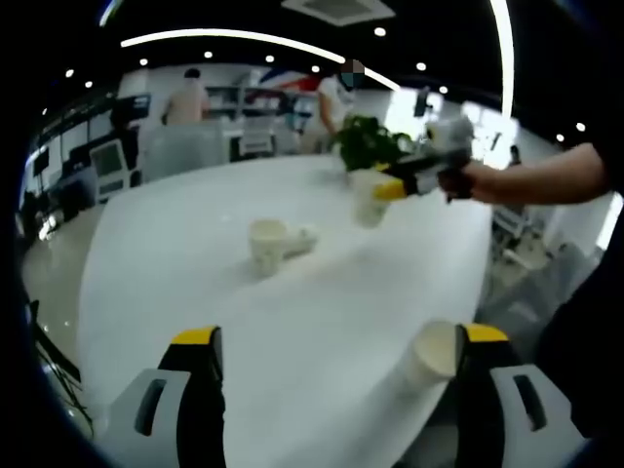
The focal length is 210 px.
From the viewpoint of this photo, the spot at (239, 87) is 3.5 m away.
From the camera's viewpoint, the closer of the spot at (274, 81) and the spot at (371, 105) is the spot at (274, 81).
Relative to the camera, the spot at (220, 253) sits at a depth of 0.4 m.
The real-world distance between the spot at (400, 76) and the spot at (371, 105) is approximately 1.4 m.
